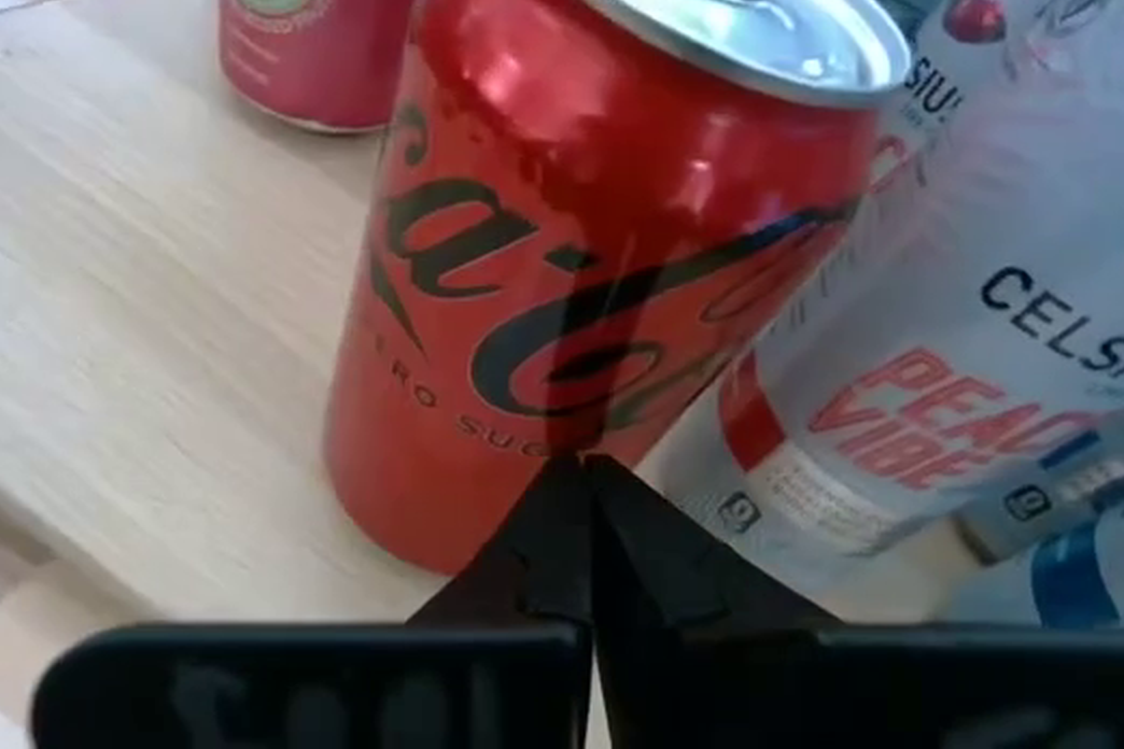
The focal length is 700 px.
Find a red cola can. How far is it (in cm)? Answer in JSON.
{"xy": [571, 255], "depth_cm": 8.3}
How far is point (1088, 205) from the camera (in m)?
0.09
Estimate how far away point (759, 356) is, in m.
0.16
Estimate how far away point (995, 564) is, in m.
0.20
